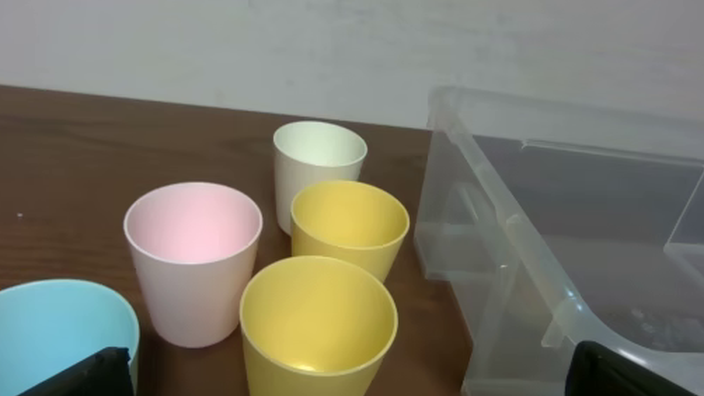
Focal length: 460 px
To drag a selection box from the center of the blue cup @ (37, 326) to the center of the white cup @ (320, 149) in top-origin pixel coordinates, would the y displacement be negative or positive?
negative
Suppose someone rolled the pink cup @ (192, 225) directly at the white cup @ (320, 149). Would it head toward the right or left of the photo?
right
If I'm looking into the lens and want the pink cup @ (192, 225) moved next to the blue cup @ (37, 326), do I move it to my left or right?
right
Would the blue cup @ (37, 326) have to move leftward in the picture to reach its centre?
no
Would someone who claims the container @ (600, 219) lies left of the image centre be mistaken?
yes
